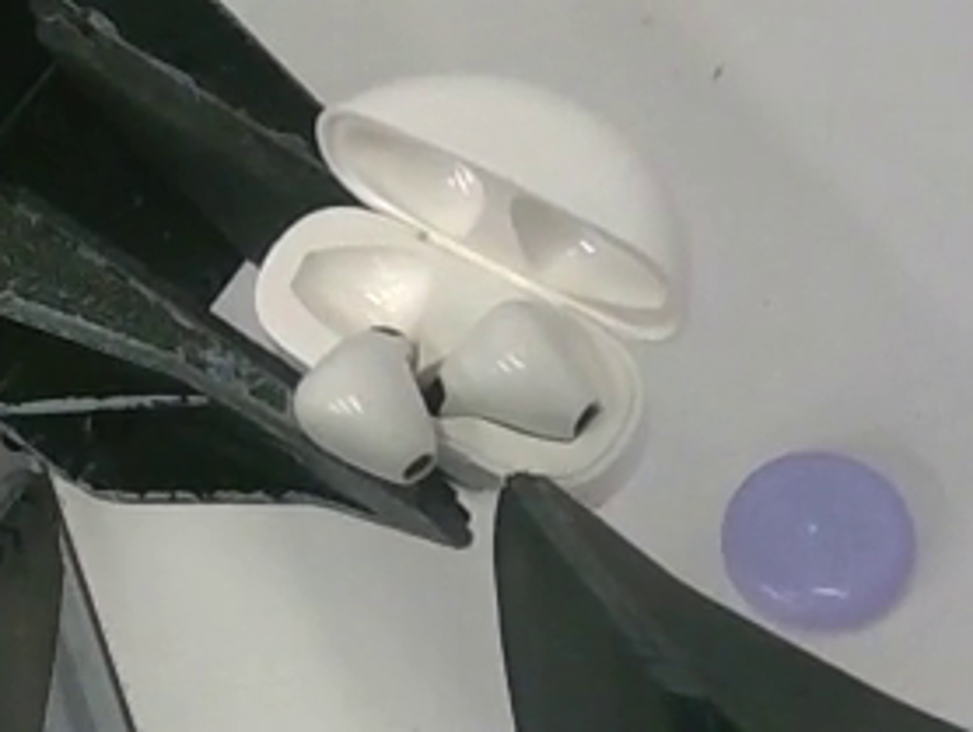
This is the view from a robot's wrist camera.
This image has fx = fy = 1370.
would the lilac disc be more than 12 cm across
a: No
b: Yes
a
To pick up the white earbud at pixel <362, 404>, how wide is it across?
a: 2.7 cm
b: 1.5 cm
b
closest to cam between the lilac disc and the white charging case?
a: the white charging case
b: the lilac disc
a
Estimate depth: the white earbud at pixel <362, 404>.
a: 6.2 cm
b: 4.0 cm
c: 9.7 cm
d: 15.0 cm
d
